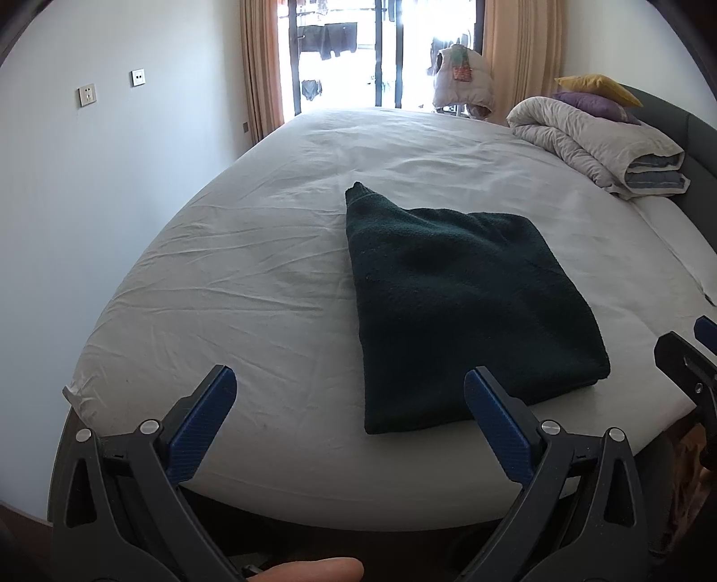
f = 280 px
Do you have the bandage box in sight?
no

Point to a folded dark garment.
(x=461, y=308)

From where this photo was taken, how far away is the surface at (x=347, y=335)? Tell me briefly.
It's about 23 centimetres away.

